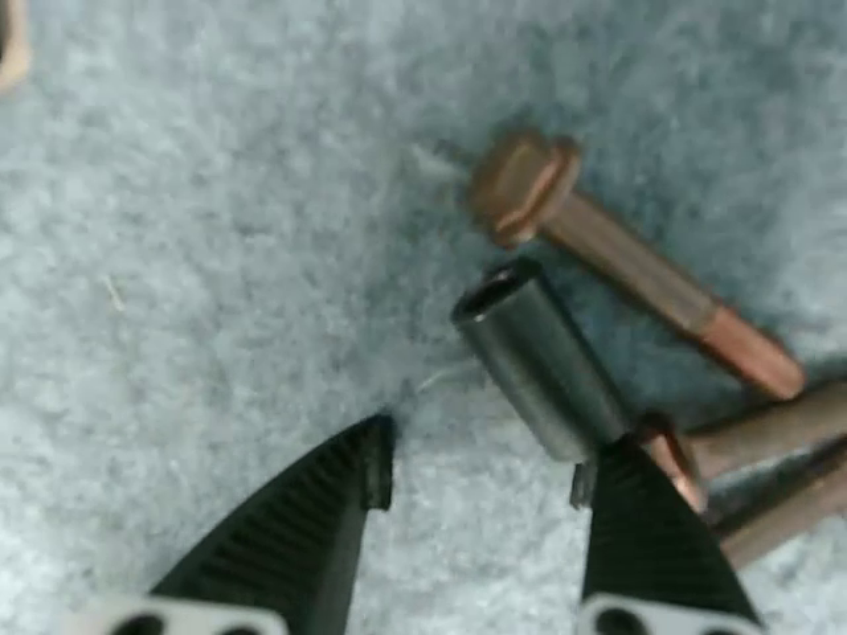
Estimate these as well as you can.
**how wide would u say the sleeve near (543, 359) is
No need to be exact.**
Roughly 2 cm.

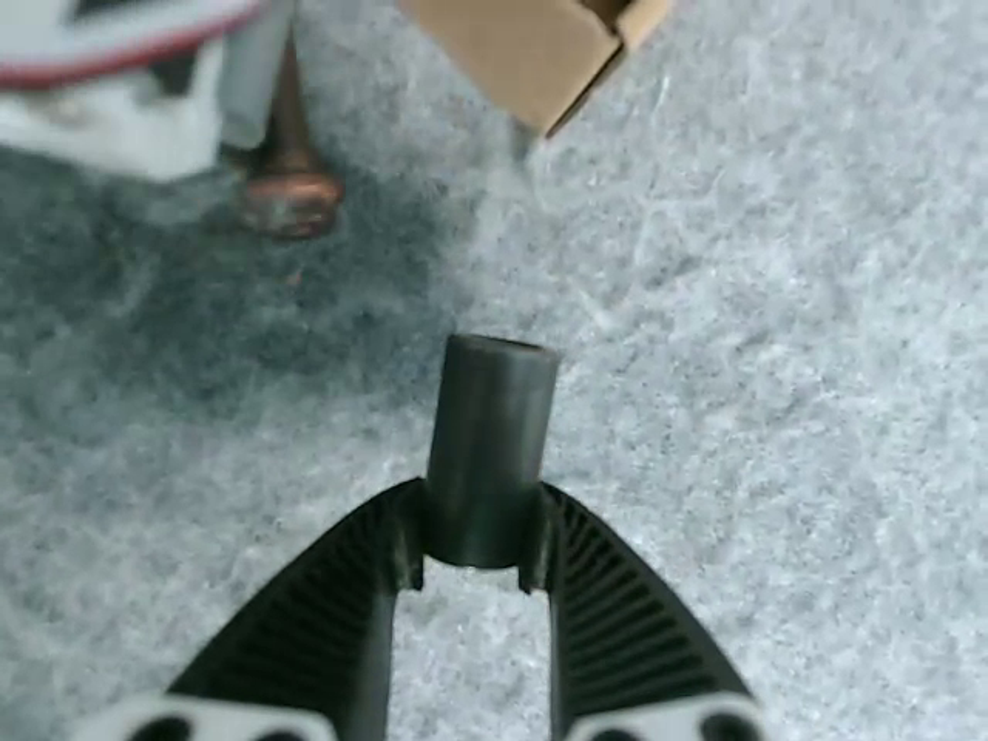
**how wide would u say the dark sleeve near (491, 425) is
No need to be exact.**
Roughly 2 cm.

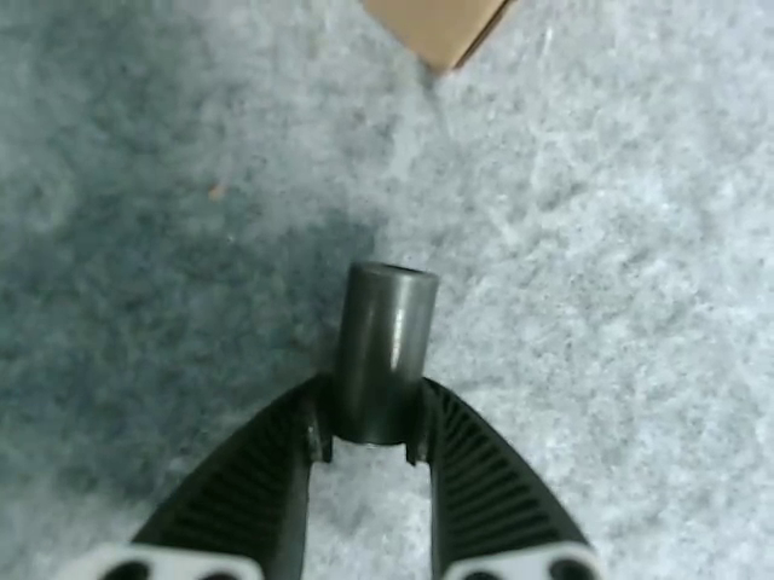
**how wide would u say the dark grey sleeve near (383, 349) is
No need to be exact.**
Roughly 2 cm.

